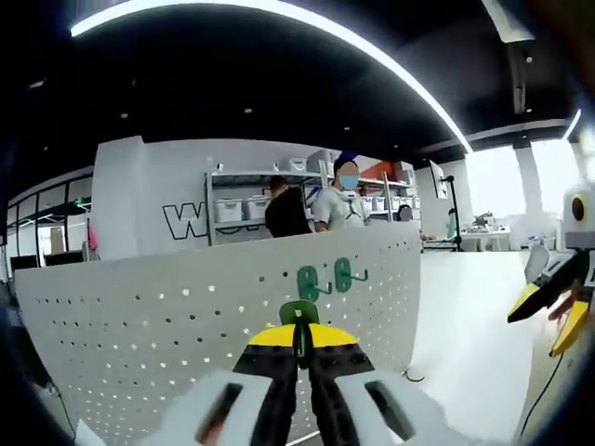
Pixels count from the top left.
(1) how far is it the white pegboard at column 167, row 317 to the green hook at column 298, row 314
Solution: Close to 0.13 metres.
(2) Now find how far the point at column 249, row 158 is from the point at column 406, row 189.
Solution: About 3.48 metres apart.
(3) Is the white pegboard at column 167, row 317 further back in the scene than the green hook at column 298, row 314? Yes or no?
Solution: yes
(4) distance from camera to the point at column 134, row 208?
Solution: It's 1.89 metres away.
